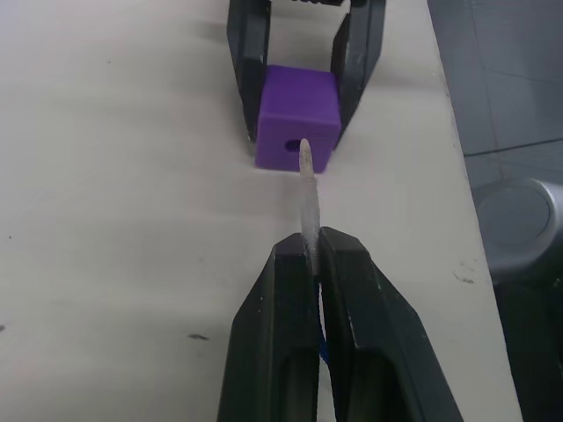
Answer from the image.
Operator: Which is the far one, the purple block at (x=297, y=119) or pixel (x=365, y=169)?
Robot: pixel (x=365, y=169)
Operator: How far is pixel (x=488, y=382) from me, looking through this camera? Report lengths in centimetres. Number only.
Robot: 10.6
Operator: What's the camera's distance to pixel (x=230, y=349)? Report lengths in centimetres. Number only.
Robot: 6.2
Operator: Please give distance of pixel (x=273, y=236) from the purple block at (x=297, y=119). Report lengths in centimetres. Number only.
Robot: 4.2
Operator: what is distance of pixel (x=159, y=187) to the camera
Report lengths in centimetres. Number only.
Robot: 13.0
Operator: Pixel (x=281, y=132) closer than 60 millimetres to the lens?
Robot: No.
